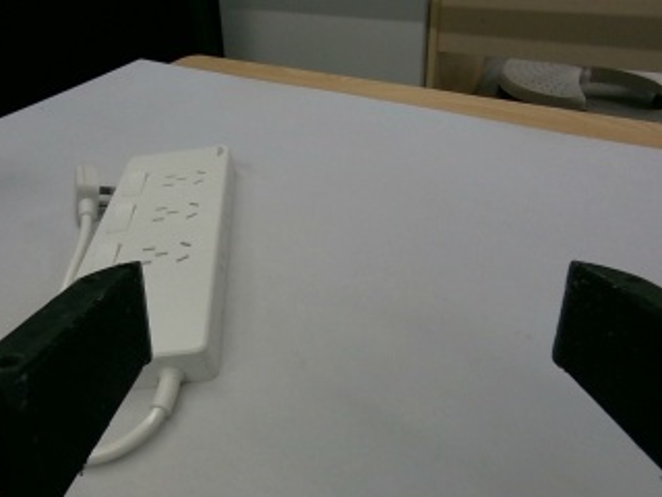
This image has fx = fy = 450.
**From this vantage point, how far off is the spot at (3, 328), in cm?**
26.3 centimeters

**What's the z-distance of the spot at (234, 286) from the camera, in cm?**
27.9 centimeters

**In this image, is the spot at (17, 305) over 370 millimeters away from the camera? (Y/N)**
N

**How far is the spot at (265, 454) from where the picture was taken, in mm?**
197 millimeters

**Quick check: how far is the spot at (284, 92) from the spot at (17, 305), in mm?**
361 millimeters

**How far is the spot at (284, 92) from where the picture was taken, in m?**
0.524 meters

